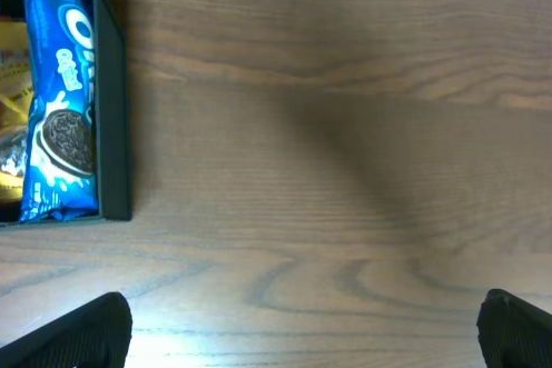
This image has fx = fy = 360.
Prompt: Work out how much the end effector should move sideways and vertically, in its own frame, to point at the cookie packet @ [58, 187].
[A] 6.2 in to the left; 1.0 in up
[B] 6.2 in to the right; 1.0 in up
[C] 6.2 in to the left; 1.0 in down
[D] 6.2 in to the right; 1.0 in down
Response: [C]

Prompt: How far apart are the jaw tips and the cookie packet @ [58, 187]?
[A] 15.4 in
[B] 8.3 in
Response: [B]

